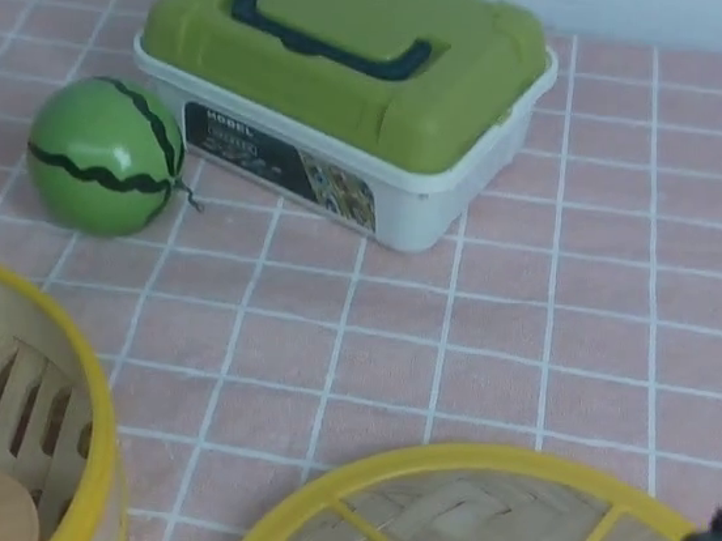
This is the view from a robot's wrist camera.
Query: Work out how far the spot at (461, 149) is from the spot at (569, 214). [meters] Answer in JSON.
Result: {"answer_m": 0.096}
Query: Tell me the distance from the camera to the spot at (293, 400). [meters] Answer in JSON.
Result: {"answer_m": 0.537}
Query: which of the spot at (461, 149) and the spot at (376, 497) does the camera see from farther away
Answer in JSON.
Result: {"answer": "spot at (461, 149)"}
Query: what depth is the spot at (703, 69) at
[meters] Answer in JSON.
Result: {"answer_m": 0.752}
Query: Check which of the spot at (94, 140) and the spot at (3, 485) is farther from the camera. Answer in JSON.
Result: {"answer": "spot at (94, 140)"}
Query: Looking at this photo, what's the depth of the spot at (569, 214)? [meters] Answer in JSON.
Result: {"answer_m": 0.643}
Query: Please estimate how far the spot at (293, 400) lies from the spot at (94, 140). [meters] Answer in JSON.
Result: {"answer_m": 0.157}
